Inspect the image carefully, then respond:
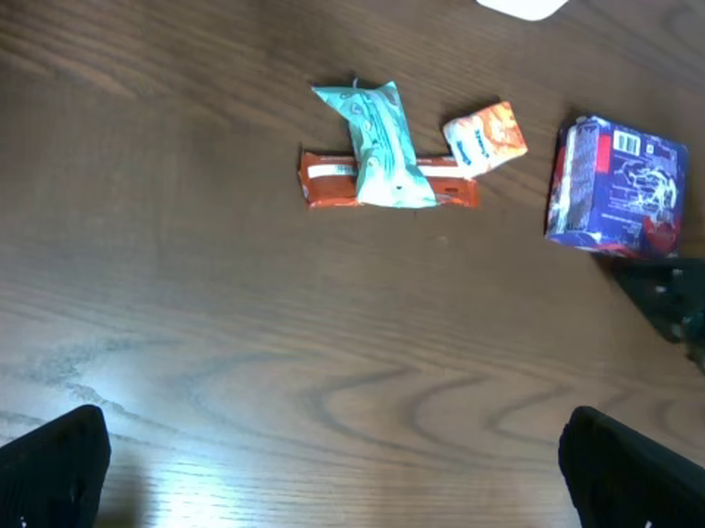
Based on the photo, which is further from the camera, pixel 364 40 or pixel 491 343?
pixel 491 343

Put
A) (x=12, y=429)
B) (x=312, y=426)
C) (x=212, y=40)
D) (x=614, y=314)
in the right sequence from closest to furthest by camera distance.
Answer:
(x=12, y=429) → (x=212, y=40) → (x=312, y=426) → (x=614, y=314)

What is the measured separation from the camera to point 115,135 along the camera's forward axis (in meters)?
0.360

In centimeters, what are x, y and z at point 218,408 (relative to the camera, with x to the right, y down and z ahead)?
(-11.2, 12.0, 39.0)

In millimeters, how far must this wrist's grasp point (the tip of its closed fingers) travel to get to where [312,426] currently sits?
343

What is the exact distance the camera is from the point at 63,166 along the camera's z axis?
347 mm

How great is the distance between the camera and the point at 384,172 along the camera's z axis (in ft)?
1.224

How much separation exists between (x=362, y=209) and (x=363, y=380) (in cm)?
15.7

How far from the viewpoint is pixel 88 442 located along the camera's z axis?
0.092m

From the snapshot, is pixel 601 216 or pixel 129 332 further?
pixel 601 216

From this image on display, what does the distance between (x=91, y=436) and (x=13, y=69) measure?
357mm

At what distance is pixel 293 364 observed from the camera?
1.353 feet

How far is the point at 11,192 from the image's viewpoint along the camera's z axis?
0.335m

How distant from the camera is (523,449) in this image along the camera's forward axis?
502 mm

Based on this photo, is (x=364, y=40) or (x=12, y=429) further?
(x=364, y=40)

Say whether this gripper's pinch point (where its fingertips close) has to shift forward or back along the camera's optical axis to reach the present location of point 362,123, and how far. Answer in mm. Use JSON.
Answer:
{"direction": "forward", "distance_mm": 284}

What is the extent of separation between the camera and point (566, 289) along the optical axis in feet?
1.706

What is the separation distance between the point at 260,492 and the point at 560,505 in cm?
33.1

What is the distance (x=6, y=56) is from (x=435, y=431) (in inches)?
18.72

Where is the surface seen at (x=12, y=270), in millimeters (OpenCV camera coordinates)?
(-249, 5, 335)

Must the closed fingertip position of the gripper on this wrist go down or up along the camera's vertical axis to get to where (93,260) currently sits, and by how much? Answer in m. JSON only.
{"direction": "up", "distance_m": 0.037}

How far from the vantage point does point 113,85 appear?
359mm

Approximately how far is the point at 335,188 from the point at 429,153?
11.2 centimetres

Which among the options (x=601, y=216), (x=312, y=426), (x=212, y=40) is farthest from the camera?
(x=601, y=216)

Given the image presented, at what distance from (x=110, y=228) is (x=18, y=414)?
6.02 inches

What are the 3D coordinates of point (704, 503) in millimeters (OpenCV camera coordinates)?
(45, 31, 62)

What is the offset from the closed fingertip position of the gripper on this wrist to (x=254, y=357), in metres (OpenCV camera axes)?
(-0.078, 0.045, 0.305)
